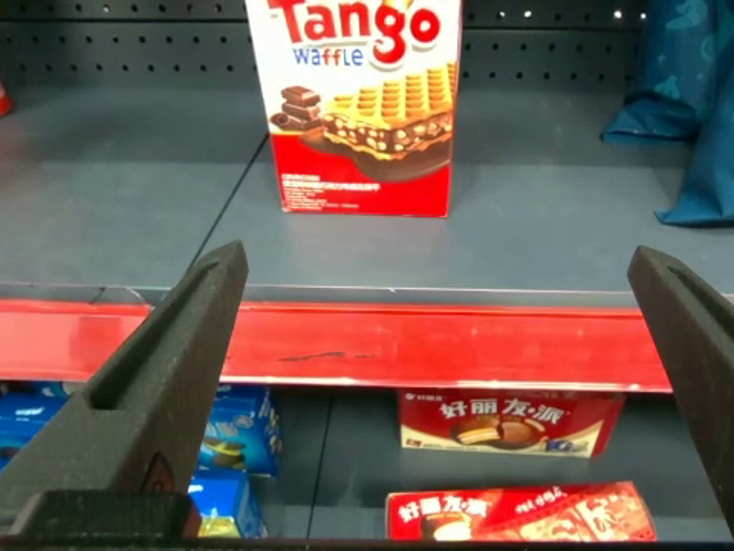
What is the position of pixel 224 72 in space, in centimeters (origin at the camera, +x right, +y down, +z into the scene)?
(-14.2, -20.3, 51.0)

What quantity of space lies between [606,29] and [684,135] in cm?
15.5

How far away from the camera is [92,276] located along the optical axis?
28.7cm

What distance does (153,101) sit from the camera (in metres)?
0.477

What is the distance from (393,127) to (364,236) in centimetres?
6.4

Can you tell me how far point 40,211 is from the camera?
0.338m

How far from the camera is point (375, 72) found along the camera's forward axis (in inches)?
10.28

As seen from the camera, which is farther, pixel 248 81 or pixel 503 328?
pixel 248 81

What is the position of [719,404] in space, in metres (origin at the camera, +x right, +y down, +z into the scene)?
(0.064, 0.024, 0.085)

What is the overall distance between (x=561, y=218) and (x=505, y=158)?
8.8cm

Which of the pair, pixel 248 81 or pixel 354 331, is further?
pixel 248 81

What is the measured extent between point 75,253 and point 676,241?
13.72 inches

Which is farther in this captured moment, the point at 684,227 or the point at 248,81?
the point at 248,81

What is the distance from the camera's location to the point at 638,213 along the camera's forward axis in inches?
11.74

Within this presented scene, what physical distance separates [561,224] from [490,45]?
0.884ft

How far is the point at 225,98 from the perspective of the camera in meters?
0.466

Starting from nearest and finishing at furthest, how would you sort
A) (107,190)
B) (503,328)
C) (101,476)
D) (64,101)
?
(101,476) < (503,328) < (107,190) < (64,101)

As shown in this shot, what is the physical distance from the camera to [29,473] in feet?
0.226

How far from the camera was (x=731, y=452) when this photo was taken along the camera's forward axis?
0.268ft

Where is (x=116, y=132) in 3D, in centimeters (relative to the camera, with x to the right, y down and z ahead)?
(-20.6, -11.8, 42.8)

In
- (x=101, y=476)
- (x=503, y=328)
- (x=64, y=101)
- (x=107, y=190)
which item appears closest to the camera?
(x=101, y=476)

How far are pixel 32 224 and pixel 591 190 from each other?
0.359 meters

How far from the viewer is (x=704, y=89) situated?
345 mm
